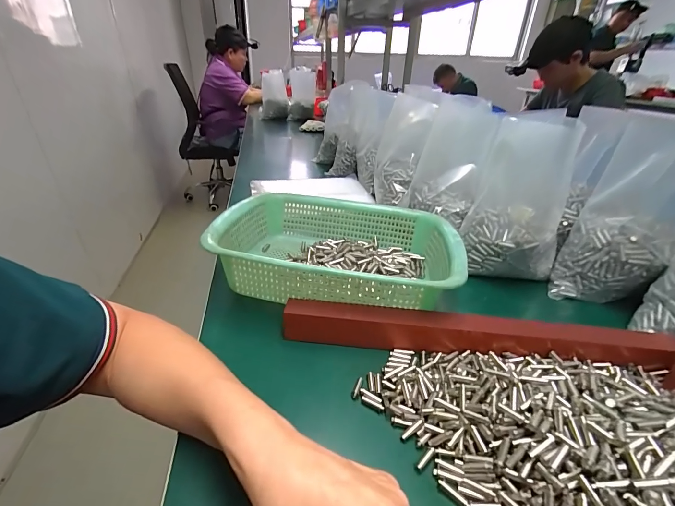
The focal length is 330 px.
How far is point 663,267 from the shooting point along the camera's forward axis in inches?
15.10

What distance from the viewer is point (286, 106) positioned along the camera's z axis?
1.604 m

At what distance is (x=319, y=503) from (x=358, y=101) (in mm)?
827

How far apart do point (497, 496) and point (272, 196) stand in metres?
0.452

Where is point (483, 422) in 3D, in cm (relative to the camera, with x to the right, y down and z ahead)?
(11.3, 13.2, 25.6)

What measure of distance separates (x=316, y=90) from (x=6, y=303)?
194.5 centimetres

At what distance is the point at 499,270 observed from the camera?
47.2 centimetres

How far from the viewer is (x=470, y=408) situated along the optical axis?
26.5 centimetres

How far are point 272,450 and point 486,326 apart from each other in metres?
0.241

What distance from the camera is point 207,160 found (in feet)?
8.024

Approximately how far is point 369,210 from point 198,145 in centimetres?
226.5

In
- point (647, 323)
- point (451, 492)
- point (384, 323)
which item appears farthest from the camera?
point (647, 323)

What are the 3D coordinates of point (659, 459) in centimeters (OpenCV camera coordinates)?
(19.9, 12.8, 20.5)

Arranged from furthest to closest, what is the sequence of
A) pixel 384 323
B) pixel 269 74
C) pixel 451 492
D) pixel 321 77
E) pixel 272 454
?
pixel 321 77 → pixel 269 74 → pixel 384 323 → pixel 451 492 → pixel 272 454

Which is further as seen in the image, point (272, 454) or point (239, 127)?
point (239, 127)

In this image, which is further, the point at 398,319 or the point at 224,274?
the point at 224,274

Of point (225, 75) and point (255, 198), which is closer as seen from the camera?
point (255, 198)

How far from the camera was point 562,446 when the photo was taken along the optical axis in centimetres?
22.1

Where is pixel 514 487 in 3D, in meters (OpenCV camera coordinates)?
(0.122, 0.161, 0.227)

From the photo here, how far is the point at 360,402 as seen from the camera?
0.295m

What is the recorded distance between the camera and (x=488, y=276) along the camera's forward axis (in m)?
0.487

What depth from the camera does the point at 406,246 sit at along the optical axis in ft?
1.726

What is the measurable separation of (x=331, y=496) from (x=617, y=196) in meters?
0.462
